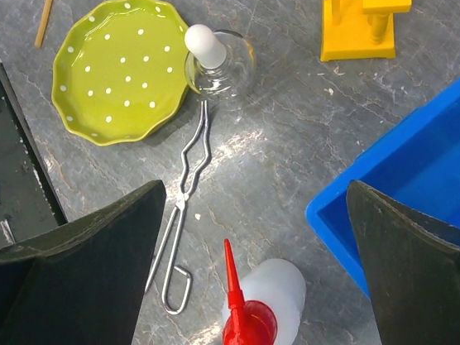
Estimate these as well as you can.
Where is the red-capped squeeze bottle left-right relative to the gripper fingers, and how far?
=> 0.3 cm to the right.
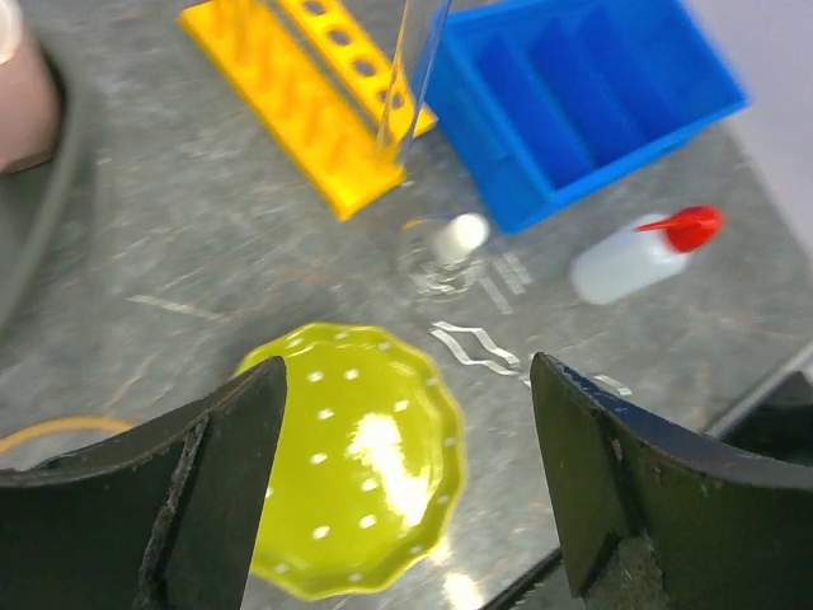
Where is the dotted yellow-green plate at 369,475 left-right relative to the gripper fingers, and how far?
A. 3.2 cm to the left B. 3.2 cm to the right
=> A
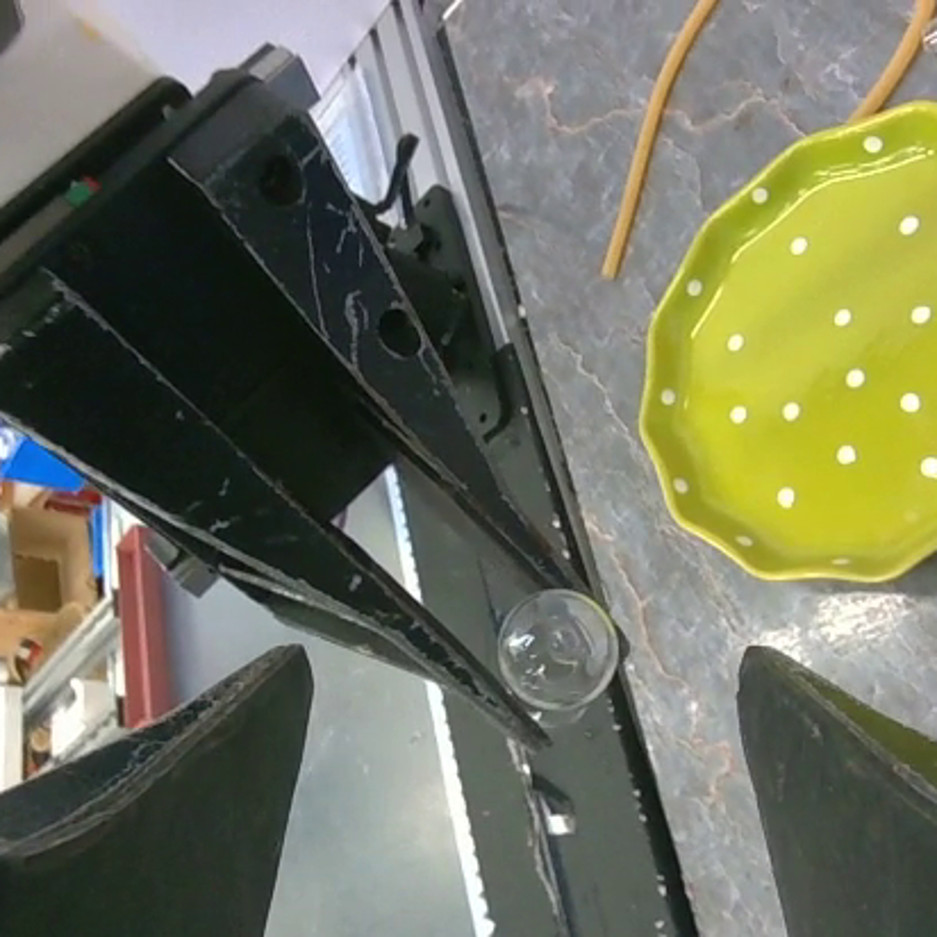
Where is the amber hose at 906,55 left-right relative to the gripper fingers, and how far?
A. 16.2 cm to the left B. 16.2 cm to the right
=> B
